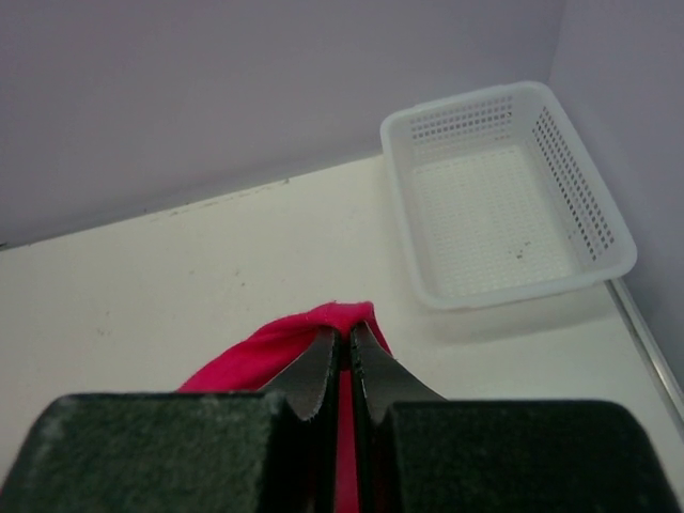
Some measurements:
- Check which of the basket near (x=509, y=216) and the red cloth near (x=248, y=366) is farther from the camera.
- the basket
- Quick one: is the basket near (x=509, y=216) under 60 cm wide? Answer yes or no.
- yes
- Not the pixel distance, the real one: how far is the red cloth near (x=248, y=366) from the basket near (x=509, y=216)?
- 59.4 cm
